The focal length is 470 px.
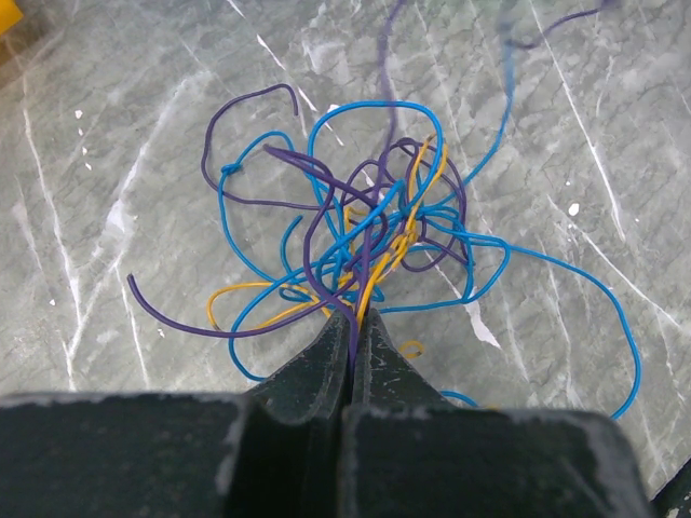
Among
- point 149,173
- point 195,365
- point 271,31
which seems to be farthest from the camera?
point 271,31

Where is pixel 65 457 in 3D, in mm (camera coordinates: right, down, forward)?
(-19, 14, 33)

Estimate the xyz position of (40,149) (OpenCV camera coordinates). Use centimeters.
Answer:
(-14.8, -5.3, 23.6)

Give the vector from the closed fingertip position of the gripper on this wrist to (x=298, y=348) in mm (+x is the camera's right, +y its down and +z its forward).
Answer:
(-27, 23, 72)

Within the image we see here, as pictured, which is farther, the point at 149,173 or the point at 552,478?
the point at 149,173

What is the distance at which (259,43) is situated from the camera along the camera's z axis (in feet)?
0.854

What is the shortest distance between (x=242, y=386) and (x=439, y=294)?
0.340 feet

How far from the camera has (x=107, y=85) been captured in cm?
24.7

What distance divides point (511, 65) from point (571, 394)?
0.189 metres

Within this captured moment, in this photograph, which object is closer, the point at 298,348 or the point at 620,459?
the point at 620,459

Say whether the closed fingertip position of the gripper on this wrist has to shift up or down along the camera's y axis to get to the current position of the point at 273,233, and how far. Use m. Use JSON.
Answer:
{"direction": "up", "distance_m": 0.031}

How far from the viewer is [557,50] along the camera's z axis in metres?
0.275

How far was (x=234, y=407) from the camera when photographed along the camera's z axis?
1.37 inches

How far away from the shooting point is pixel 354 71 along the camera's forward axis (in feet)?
0.854

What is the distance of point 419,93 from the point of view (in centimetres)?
26.0

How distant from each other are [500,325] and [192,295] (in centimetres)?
15.0

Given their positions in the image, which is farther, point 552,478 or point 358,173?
point 358,173

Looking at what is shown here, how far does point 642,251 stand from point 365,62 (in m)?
0.188

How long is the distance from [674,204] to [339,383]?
26.0cm

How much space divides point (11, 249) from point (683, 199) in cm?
35.2

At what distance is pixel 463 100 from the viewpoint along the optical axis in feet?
0.855

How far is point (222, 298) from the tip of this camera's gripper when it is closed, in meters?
0.097

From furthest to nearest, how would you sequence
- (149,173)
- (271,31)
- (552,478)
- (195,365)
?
(271,31)
(149,173)
(195,365)
(552,478)

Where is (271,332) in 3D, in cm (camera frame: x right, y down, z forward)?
(-3.4, 3.5, 22.1)

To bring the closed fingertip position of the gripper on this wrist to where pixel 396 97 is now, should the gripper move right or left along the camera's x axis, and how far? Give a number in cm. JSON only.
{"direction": "right", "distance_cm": 2.4}

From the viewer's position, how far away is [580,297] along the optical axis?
0.236 meters

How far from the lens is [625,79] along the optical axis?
0.897 feet
